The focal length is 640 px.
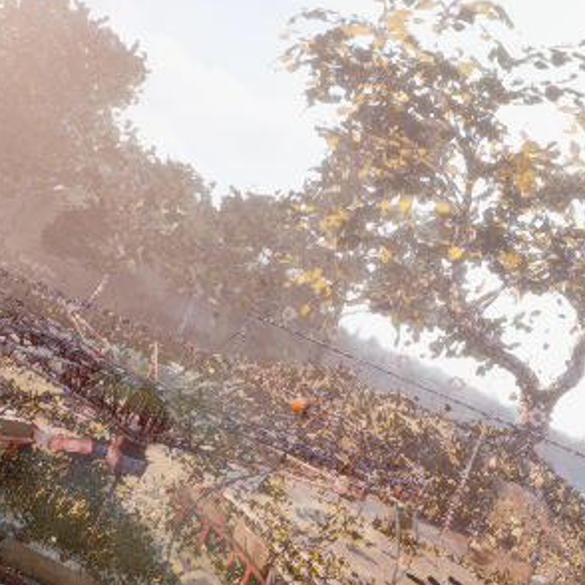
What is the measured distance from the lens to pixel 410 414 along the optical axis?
41.9 m

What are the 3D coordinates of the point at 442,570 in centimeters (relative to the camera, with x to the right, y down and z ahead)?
(531, 1027, 2536)

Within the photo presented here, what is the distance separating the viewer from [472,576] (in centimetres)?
2644

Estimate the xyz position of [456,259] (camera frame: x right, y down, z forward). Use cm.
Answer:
(1008, -222, 4282)

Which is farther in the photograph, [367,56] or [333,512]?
[367,56]

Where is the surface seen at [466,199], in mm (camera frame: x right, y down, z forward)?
(10669, -6014, 42548)

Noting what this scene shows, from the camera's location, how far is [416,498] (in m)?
10.6

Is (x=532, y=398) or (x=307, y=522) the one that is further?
(x=532, y=398)

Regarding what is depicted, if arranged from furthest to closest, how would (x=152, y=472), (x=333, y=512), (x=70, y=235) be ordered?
(x=70, y=235) → (x=333, y=512) → (x=152, y=472)

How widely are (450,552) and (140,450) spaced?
73.6 feet

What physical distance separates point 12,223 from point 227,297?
80.4 feet

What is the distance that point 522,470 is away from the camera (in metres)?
41.0

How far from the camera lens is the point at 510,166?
36.1m

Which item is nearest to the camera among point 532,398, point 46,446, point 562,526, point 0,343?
point 0,343

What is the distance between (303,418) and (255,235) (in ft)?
172

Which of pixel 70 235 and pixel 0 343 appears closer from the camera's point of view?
pixel 0 343

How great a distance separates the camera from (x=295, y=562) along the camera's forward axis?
1412cm

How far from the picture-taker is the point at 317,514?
23.3m

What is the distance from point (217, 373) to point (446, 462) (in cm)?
1620

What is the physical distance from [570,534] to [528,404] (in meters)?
11.0

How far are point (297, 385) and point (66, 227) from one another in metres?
23.9

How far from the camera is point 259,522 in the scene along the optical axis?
16286 millimetres

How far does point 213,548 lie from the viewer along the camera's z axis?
49.6 feet
